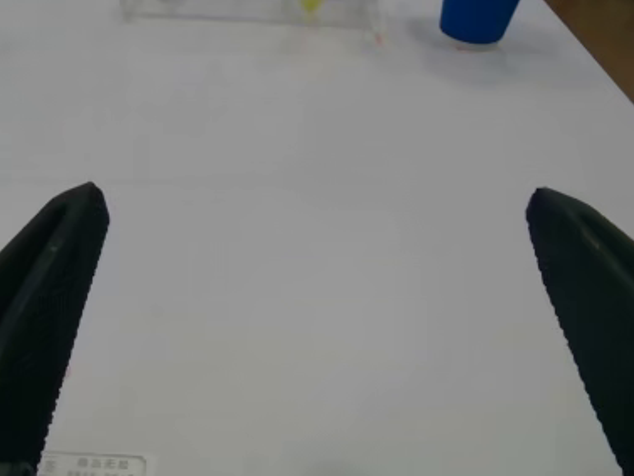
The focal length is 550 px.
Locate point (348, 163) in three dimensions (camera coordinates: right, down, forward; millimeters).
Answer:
(21, -49, 365)

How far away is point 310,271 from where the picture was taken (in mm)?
293

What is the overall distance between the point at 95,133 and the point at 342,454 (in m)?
0.266

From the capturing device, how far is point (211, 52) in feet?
1.502

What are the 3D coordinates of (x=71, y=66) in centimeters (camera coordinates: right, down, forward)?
(-19.8, -13.8, 42.2)

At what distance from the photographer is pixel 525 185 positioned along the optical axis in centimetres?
36.6

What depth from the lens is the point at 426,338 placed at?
27.1 cm

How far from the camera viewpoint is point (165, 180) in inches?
13.20

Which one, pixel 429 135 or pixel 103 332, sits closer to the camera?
pixel 103 332

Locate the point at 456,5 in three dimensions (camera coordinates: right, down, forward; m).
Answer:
(0.122, -0.204, 0.485)

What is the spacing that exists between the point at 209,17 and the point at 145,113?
0.168m

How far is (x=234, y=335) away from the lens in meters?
0.258

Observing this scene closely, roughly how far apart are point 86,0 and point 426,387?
18.97 inches

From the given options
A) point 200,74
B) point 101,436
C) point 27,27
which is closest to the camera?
point 101,436

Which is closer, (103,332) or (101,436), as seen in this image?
(101,436)

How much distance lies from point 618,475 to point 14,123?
1.307ft

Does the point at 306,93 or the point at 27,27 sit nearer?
the point at 306,93

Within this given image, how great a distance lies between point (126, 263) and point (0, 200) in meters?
0.095

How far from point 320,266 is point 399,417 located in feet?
0.299

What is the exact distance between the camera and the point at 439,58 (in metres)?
0.488

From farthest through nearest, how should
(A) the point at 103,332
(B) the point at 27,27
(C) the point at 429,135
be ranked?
1. (B) the point at 27,27
2. (C) the point at 429,135
3. (A) the point at 103,332

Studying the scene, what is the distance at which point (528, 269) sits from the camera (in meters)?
0.311

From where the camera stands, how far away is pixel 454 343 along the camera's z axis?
10.64 inches
